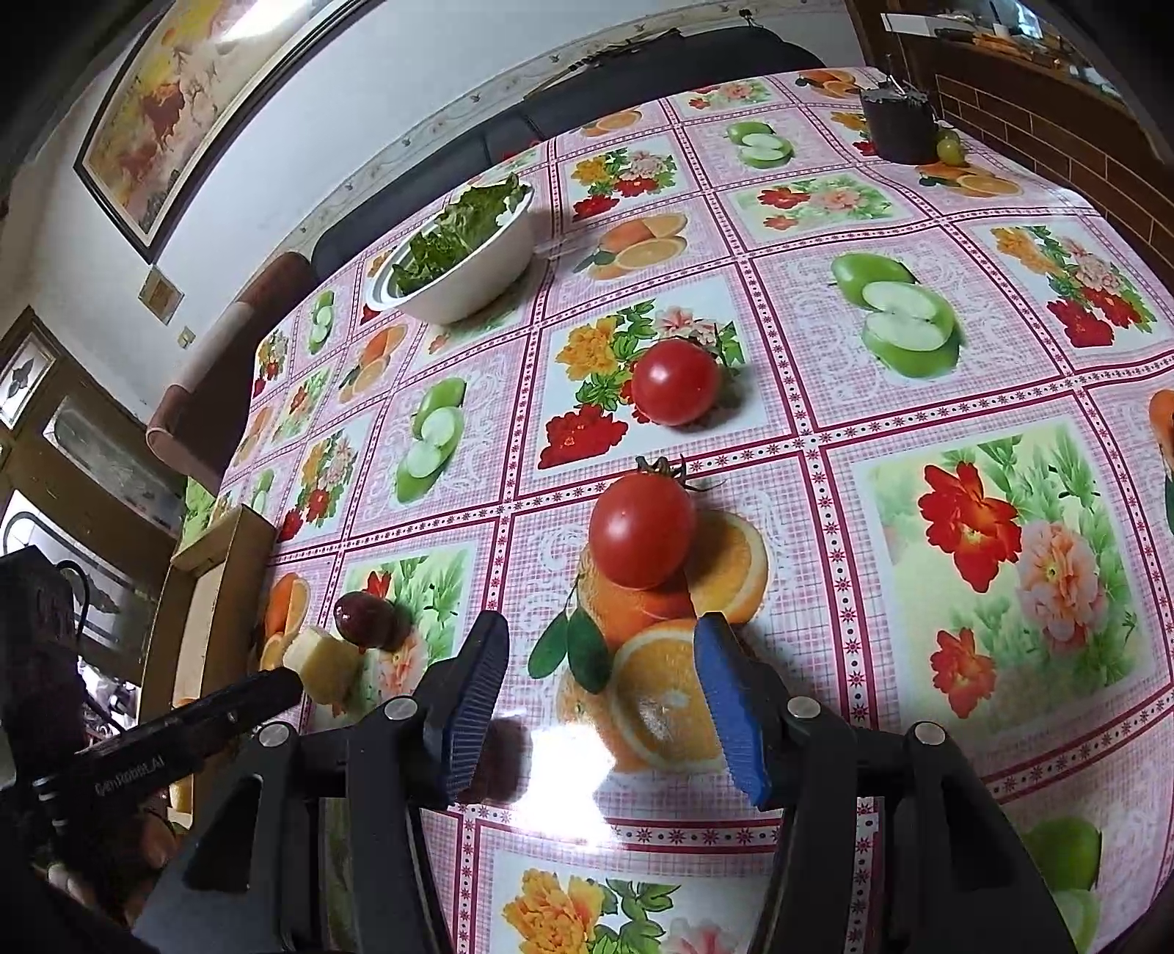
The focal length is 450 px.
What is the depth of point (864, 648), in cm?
10.5
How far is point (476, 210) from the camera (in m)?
0.253
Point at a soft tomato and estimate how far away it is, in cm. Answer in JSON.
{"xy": [679, 376], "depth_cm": 15.2}
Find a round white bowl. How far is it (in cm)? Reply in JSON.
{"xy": [491, 269], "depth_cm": 26.1}
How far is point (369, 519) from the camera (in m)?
0.234
